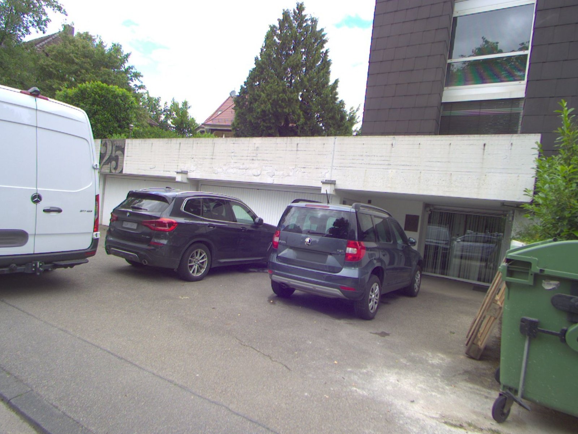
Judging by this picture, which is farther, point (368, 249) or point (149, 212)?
point (149, 212)

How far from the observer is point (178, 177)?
11891mm

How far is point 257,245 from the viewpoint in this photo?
26.7 ft

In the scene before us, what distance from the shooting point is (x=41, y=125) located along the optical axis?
468 cm

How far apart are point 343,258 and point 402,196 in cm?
476

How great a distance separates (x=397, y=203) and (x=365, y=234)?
610cm

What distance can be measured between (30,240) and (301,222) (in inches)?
152

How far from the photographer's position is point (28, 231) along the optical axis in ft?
14.9

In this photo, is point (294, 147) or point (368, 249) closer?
point (368, 249)

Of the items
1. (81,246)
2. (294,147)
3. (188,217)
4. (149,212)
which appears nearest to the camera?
(81,246)

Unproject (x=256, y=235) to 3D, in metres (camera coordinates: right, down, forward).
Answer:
(-0.75, 0.41, 8.11)

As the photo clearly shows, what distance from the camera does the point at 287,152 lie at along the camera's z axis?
33.2 ft

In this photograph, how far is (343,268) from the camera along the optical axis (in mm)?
5048

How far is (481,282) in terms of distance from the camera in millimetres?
10164

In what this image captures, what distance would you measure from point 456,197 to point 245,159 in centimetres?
593

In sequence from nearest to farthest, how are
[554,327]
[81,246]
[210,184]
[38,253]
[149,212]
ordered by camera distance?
[554,327] → [38,253] → [81,246] → [149,212] → [210,184]

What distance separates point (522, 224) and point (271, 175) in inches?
244

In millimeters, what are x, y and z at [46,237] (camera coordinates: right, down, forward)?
(-3307, 265, 4768)

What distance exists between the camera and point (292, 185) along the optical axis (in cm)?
1000

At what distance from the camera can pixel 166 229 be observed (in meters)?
6.07

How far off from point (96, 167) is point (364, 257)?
422 centimetres

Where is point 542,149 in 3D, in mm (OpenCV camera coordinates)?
(2963, -761, 4281)

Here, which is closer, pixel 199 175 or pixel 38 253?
pixel 38 253
